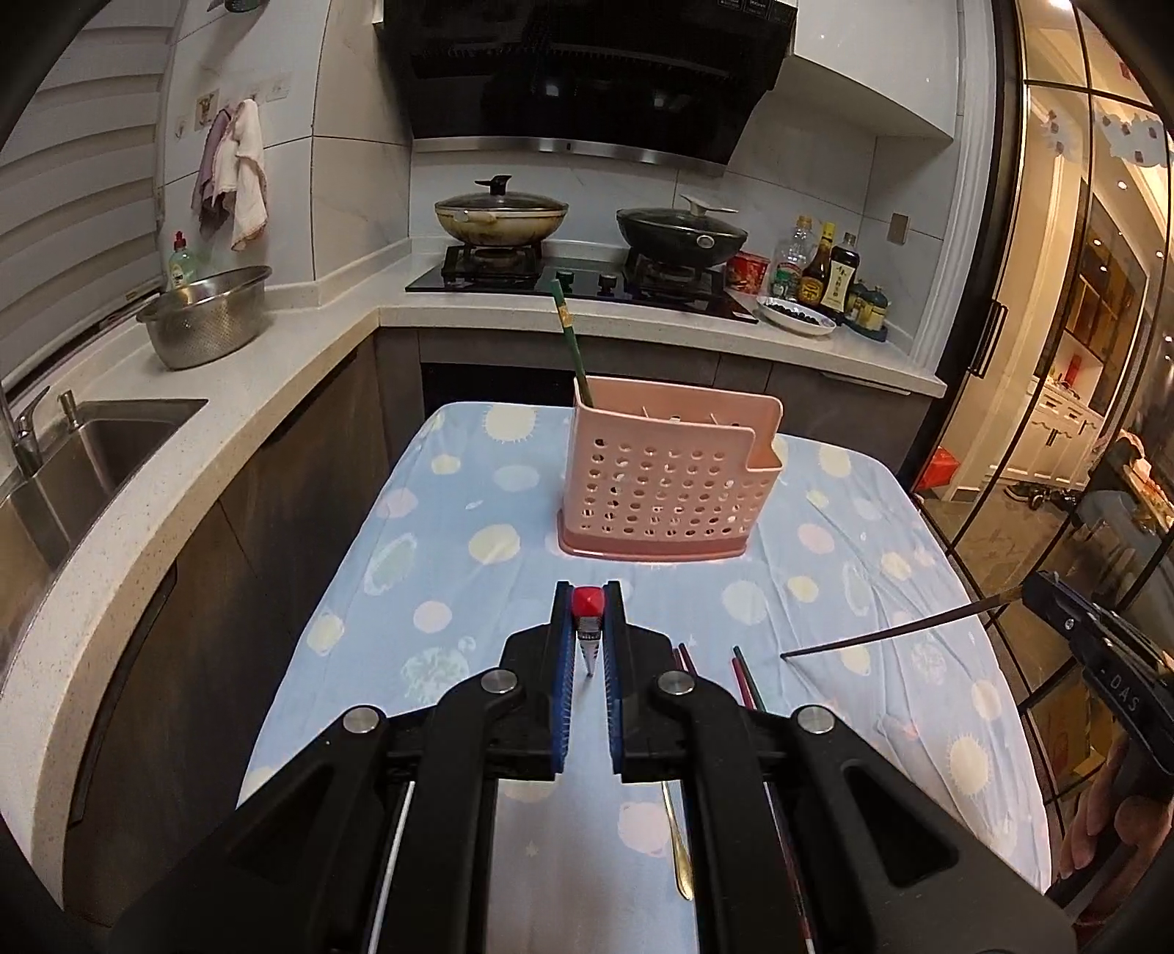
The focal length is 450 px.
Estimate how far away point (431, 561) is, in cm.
37.0
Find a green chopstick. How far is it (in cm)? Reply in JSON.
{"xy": [571, 338], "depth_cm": 33.9}
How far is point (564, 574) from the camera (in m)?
0.378
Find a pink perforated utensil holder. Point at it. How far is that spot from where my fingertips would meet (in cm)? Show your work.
Where the fingertips would meet: pixel (587, 593), depth ~ 13.1 cm
Pink perforated utensil holder: pixel (668, 485), depth ~ 35.7 cm
Forward = object depth - fingertip depth = 35.7 - 13.1 = 22.6 cm
Right of the fingertips ~ 6.5 cm
Down from the fingertips ~ -2.7 cm
Total distance = sqrt(forward**2 + right**2 + down**2) = sqrt(22.6**2 + 6.5**2 + (-2.7)**2) = 23.7 cm
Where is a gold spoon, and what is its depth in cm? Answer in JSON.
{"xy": [679, 859], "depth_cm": 19.8}
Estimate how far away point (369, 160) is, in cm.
77.9
